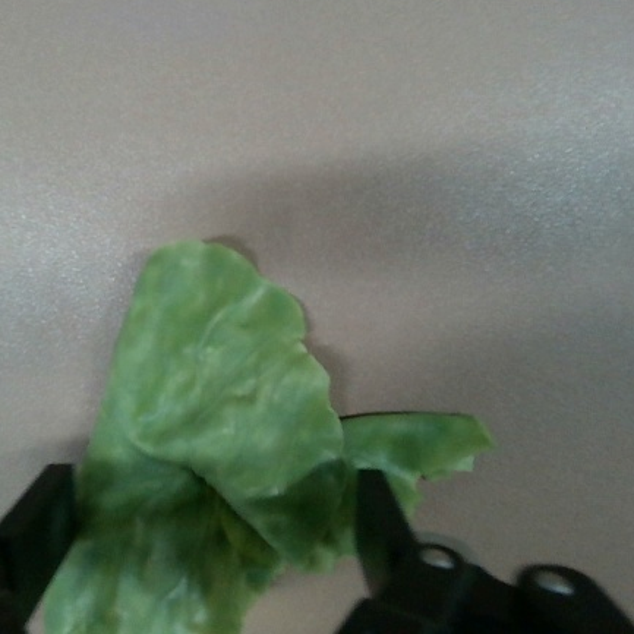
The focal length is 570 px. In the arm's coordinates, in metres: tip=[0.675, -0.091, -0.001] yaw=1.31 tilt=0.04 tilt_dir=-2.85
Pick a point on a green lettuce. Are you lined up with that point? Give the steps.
Green lettuce: pixel (218, 473)
Where the gripper would land: (214, 503)
Error right in the picture ≈ 0.002 m
Error up in the picture ≈ 0.015 m
Picture right, in the arm's axes = (cos(yaw), sin(yaw)) = (cos(1.31), sin(1.31)) = (0.258, 0.966)
Picture up, in the arm's axes = (-sin(yaw), cos(yaw)) = (-0.966, 0.258)
Move = error right × picture right + error up × picture up = 0.002 × (0.258, 0.966) + 0.015 × (-0.966, 0.258) = (-0.014, 0.006) m
Target = tip + move = (0.675, -0.091) + (-0.014, 0.006) = (0.661, -0.085) m
Length of the move = √((-0.014)² + 0.006²) = 0.015 m
Lined up (within 0.02 m)? 0.015 < 0.02, so yes
